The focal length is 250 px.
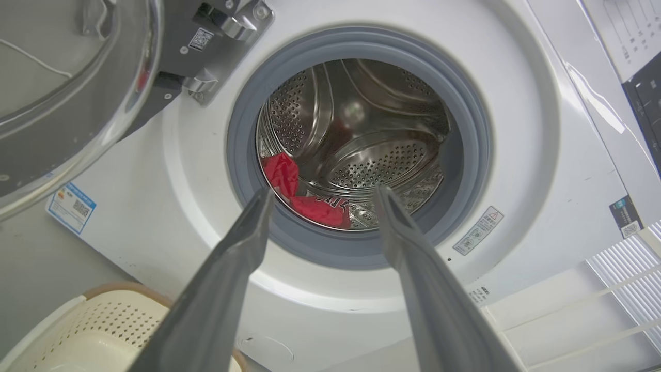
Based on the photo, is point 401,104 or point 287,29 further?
point 401,104

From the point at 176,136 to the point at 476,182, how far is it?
1.317ft

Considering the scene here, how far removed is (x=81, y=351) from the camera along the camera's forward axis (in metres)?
0.373

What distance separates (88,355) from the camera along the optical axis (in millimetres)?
378

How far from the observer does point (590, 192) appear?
0.960 ft

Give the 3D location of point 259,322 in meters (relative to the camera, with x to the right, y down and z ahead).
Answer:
(-0.132, 0.271, 0.480)

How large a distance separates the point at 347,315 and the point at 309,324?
79 mm

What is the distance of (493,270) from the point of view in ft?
1.174

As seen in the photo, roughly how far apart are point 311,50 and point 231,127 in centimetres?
14.1

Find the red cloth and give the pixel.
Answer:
[305,199]

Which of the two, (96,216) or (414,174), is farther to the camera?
(414,174)

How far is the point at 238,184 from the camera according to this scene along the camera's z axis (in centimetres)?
36.9

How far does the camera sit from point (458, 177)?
34.0 cm

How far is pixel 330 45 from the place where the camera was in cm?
27.8

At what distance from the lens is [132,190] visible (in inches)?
14.80

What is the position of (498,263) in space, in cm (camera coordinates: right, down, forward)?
(23.8, 11.8, 35.2)

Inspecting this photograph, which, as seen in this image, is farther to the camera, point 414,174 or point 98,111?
point 414,174

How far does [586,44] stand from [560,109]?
0.064 metres
